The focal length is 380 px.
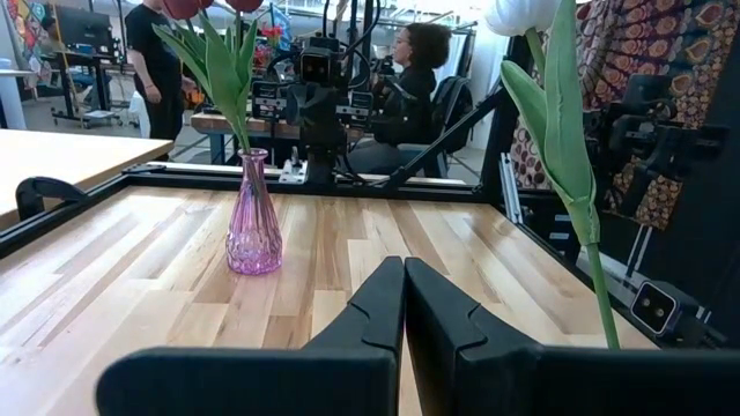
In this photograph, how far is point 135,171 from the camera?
2.386 feet

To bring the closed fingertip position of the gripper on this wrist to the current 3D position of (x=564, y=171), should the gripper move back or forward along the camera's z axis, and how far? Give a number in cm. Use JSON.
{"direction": "forward", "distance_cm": 6.0}

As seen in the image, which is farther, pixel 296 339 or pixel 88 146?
pixel 88 146

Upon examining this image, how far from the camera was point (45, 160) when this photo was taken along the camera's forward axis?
81.3 cm

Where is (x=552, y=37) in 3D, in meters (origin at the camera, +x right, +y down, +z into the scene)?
(0.078, -0.076, 0.162)

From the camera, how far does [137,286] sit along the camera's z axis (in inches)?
16.12

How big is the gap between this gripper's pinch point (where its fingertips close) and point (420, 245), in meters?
0.472

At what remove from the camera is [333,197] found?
75.0cm

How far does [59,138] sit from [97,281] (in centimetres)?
84.5

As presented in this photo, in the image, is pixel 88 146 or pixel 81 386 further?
pixel 88 146

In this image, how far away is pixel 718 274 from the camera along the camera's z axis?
1928 mm

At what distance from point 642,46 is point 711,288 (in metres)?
1.450

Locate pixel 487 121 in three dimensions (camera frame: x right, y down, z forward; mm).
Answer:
(240, -186, 780)

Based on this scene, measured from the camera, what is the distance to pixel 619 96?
7.892 ft

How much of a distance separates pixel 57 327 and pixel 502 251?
21.58 inches

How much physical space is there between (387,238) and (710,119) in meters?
2.277

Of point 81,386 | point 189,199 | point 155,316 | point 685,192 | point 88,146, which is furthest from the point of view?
point 685,192

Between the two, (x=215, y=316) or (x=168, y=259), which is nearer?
(x=215, y=316)

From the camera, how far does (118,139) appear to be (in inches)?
41.39

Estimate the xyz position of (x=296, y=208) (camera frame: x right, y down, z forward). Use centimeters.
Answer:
(-13.5, -0.4, 67.0)

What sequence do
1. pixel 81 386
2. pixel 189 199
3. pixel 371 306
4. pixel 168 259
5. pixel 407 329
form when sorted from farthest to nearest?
pixel 189 199
pixel 168 259
pixel 81 386
pixel 407 329
pixel 371 306

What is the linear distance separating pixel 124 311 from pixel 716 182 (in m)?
2.599

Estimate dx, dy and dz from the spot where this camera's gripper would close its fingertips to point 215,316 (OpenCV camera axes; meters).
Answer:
(-0.168, 0.087, 0.266)

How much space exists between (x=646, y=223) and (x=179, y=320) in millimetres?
2701

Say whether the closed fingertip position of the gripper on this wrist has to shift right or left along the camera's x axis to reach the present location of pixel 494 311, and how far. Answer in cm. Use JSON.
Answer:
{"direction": "right", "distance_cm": 13.0}

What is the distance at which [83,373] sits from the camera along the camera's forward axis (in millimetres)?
294

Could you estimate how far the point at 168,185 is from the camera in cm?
72.0
